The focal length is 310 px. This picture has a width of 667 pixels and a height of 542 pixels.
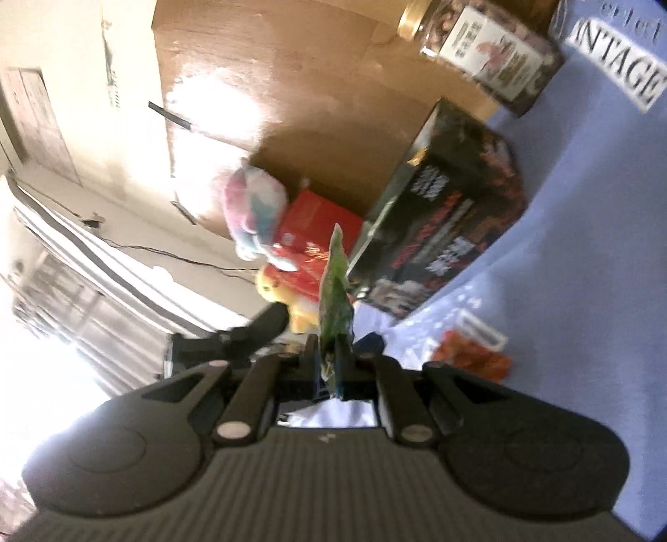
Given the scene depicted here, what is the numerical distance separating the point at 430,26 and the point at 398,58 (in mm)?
118

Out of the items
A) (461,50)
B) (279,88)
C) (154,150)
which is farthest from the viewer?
(154,150)

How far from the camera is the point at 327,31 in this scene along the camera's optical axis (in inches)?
12.56

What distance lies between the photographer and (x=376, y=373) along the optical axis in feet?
0.287

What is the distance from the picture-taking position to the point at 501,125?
276 mm

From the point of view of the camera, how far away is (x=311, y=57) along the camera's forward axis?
35.8 centimetres

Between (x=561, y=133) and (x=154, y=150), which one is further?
(x=154, y=150)

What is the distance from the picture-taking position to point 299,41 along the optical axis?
339 mm

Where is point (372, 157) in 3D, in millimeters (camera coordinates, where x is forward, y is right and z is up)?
(480, 72, 182)

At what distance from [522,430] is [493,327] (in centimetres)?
14.0

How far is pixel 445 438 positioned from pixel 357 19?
423mm

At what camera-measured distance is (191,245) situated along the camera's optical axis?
3.100 ft

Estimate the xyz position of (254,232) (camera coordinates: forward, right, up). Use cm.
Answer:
(50.8, -12.2, 6.4)

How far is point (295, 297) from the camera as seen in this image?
69.9 centimetres

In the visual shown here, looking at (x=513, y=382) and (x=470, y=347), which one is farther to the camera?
(x=470, y=347)

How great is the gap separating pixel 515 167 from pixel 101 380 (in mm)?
2621

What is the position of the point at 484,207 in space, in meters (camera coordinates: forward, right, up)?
(0.199, 0.112, 0.045)

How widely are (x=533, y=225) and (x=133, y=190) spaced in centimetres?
100.9

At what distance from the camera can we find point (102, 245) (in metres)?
0.915

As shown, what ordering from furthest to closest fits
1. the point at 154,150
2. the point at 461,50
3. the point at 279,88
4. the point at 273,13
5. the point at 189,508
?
1. the point at 154,150
2. the point at 279,88
3. the point at 273,13
4. the point at 461,50
5. the point at 189,508

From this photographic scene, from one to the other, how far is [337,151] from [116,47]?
51.9 cm

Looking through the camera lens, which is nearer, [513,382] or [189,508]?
[189,508]

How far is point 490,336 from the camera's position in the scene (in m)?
0.175
